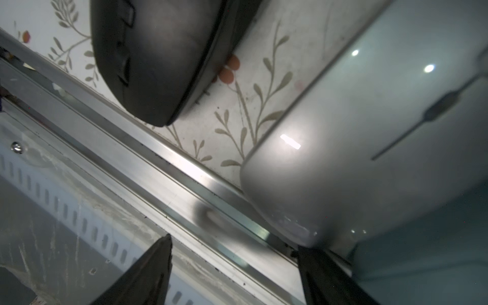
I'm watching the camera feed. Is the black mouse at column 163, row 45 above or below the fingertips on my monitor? above
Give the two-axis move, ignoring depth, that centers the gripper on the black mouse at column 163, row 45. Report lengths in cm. 2.7 cm to the left, 9.2 cm up
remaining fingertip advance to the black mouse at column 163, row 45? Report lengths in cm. 0.8 cm
